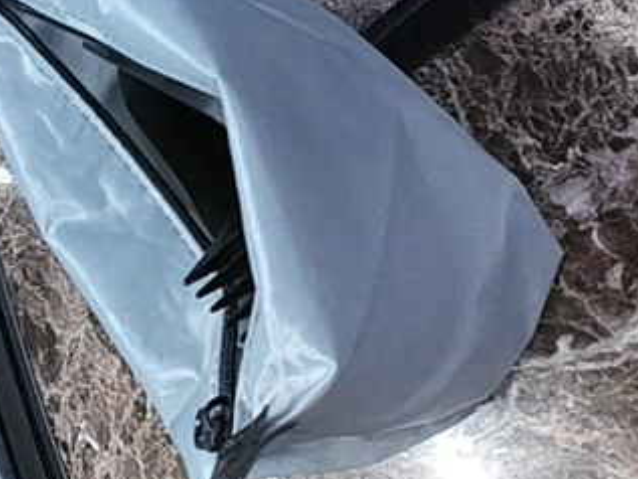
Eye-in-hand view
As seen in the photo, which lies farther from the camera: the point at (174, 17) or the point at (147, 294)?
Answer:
point at (147, 294)
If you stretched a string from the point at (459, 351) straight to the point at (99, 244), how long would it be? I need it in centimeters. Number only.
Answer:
9.8
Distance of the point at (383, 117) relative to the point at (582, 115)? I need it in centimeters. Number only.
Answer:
6.8
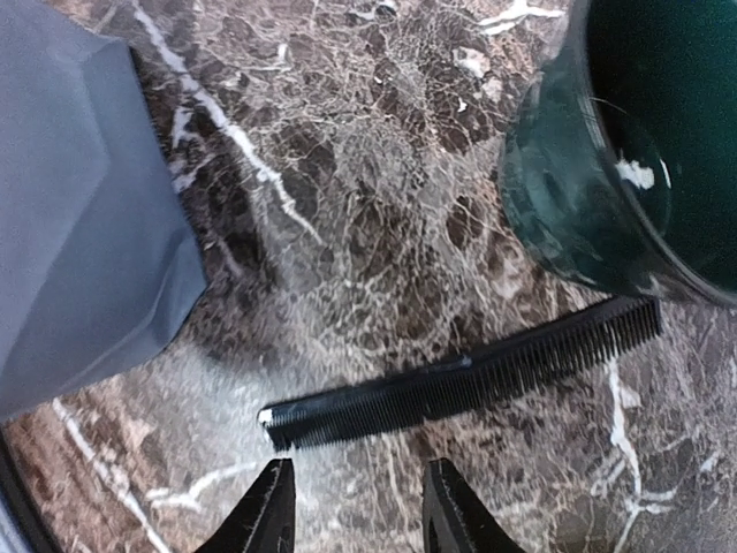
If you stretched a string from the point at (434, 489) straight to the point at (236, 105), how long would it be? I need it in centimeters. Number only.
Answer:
16.0
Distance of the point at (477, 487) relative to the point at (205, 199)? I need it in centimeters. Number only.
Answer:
16.4
